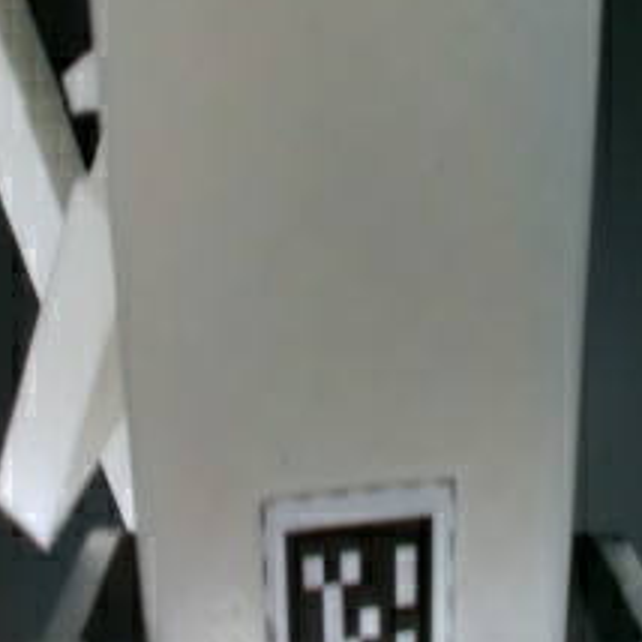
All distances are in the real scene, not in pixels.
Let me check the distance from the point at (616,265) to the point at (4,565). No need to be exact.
32 centimeters
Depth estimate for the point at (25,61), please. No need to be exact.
20 centimeters
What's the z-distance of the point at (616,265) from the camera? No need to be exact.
23 centimeters
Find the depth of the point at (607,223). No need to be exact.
22 centimeters
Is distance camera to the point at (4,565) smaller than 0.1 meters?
Nope
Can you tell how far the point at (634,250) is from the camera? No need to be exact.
22 centimeters
